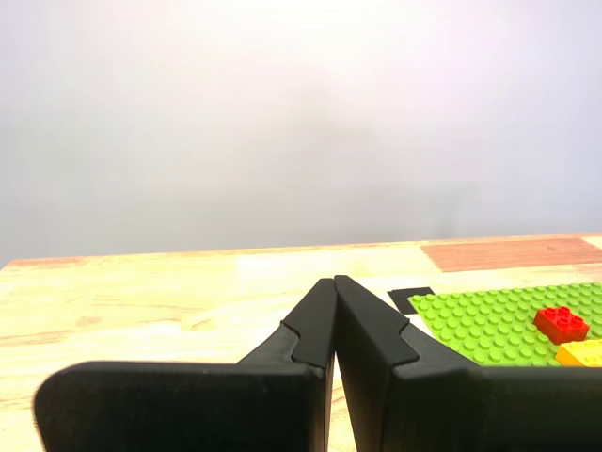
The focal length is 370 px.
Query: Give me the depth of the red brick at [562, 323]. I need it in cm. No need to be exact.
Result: roughly 36 cm
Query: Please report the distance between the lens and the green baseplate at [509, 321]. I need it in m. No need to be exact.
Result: roughly 0.39 m
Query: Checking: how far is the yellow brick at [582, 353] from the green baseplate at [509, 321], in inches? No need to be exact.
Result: roughly 3 in
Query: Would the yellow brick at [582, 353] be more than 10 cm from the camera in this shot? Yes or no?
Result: yes
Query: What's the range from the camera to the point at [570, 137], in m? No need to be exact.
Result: roughly 1.12 m
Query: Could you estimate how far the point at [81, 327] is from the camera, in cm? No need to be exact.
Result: roughly 37 cm
